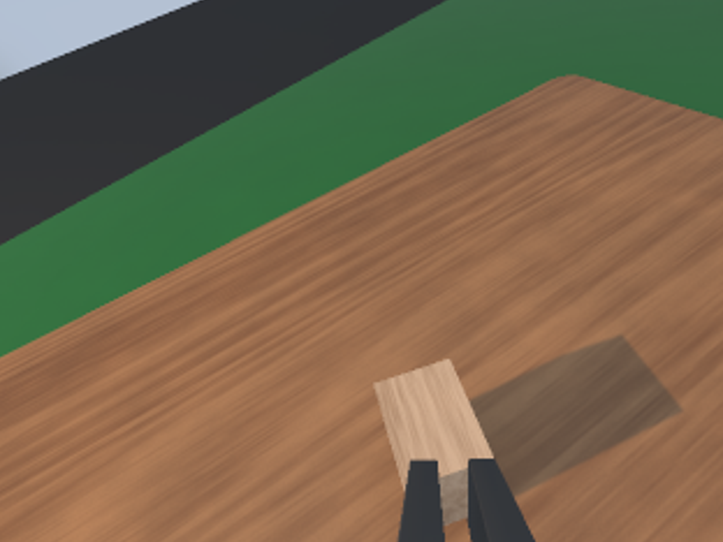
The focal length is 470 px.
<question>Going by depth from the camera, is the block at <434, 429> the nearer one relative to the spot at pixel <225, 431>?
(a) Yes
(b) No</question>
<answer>a</answer>
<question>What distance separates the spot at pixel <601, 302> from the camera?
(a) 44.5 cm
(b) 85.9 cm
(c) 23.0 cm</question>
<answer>c</answer>
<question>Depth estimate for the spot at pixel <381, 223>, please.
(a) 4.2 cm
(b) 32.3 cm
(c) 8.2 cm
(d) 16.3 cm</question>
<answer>b</answer>
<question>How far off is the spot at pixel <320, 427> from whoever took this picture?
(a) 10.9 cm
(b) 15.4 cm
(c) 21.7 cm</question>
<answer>c</answer>
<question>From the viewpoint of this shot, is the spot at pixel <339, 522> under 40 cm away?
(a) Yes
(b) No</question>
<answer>a</answer>
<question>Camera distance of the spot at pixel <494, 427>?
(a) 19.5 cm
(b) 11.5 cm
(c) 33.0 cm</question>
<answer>a</answer>
